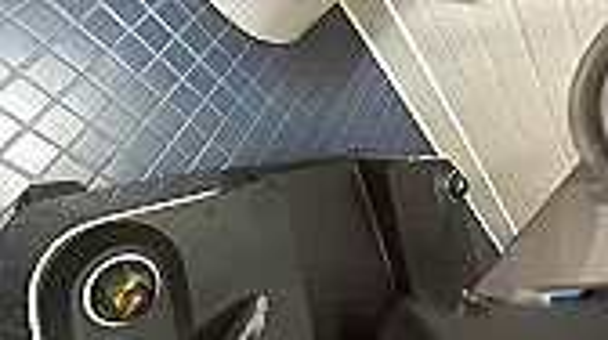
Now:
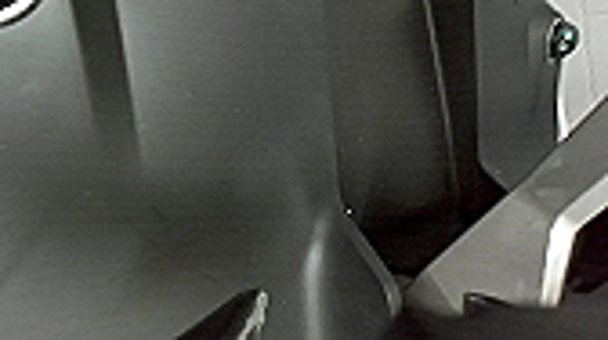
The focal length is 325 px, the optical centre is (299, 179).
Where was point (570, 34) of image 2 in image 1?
[462, 183]
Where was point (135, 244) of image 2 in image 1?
out of view
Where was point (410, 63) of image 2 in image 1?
[353, 226]
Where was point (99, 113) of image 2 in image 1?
out of view
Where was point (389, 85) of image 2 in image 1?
[340, 247]
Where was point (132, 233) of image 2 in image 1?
out of view
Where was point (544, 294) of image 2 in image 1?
out of view
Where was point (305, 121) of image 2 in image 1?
[288, 302]
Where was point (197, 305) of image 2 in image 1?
out of view
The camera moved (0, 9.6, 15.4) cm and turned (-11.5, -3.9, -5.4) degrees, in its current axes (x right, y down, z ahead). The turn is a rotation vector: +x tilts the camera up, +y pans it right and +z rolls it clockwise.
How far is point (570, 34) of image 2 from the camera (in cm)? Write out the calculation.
Match in image 1: (462, 183)
Lens distortion: small
With the camera's turn undone = (462, 183) rotated by (11.5, 3.9, 5.4) degrees = (495, 133)
Parallax in y = 133 − 34 = 99 px
Pixels from centre = 133 − 179 = -46 px
Depth = (focal length × move down − pixels from centre × move ahead) ÷ parallax = (325 × 9.6 − (-46) × 15.4) ÷ 99 = (3120 − (-708.4)) ÷ 99 = 3828.4 ÷ 99 = 38.7 cm
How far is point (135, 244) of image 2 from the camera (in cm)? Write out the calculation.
Match in image 1: out of view, so can't triangulate
Depth ≈ 15.4 cm
